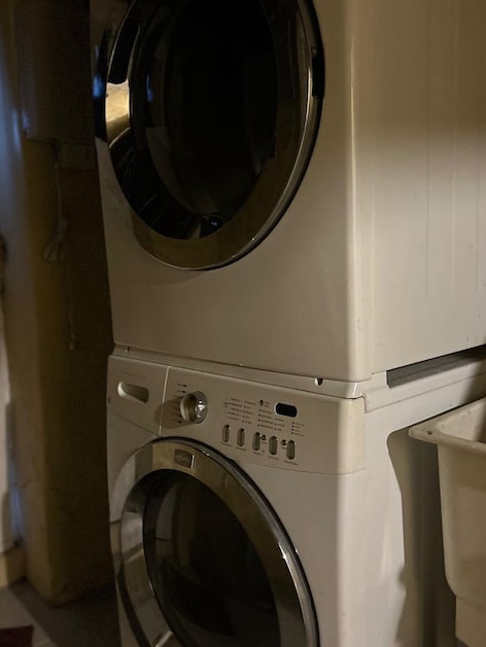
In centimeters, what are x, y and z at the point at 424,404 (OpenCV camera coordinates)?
(28, 13, 101)

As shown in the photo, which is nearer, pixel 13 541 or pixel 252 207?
pixel 252 207

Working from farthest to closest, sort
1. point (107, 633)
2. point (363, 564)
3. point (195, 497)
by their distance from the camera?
point (107, 633)
point (195, 497)
point (363, 564)

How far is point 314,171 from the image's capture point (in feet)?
2.88

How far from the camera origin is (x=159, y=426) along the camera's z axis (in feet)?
3.71

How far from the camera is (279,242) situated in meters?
0.93

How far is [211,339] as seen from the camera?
1.05 m

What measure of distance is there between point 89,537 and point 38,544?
0.48 ft

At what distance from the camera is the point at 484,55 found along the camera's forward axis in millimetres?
1052

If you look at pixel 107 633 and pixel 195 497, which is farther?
pixel 107 633

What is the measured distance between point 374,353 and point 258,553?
0.36 metres

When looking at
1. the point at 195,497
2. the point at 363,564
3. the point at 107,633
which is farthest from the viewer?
the point at 107,633

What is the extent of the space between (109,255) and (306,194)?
49cm

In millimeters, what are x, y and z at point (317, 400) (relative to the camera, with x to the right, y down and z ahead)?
(105, 110, 905)

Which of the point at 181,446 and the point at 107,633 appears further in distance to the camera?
the point at 107,633

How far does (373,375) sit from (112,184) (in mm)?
602

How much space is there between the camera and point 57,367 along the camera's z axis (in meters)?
1.73

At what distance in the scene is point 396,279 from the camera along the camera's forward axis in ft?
3.05

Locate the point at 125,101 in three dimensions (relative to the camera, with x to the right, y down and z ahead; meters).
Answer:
(-0.21, -0.40, 1.13)

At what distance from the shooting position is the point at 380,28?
2.82 feet

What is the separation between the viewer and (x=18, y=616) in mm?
1744

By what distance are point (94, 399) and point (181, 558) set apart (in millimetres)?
712

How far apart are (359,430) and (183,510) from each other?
0.47m
